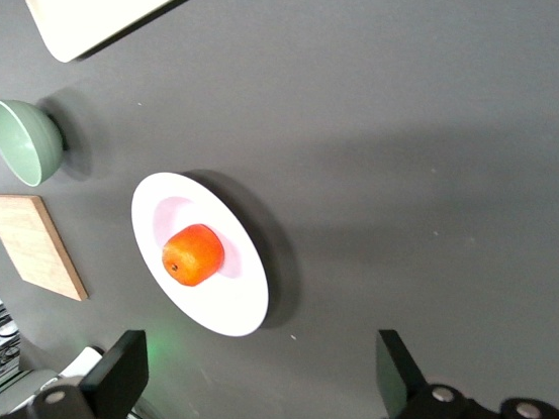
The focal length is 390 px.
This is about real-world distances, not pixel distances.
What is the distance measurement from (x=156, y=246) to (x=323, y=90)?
31.6 centimetres

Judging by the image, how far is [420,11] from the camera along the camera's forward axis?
0.251 meters

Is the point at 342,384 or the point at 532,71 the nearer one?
the point at 532,71

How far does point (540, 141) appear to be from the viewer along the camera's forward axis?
24.3 centimetres

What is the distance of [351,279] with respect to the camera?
0.382 meters

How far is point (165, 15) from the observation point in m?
0.377

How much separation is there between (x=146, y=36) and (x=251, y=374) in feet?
1.512

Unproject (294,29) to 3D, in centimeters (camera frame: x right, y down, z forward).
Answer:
(1.2, -14.2, 30.5)

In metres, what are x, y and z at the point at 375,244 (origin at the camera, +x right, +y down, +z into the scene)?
(0.085, 0.032, 0.349)

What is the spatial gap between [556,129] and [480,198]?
0.064m

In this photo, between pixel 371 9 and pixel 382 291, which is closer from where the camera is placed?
pixel 371 9

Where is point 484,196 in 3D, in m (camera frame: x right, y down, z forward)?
(0.146, -0.009, 0.277)

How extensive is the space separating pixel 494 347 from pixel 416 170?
6.48 inches

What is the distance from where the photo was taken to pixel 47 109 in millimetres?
590

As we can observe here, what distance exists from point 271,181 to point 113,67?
24.2 centimetres

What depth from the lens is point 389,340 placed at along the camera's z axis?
13.6cm

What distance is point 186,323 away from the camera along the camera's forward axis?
0.625 m

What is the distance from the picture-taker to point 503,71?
23.8cm

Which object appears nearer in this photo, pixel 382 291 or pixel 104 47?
pixel 382 291

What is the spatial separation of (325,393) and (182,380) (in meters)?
0.355

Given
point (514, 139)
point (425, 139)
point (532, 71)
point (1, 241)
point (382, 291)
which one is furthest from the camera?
point (1, 241)

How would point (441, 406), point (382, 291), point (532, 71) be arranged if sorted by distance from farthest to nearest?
point (382, 291)
point (532, 71)
point (441, 406)

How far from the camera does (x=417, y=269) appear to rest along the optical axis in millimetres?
334
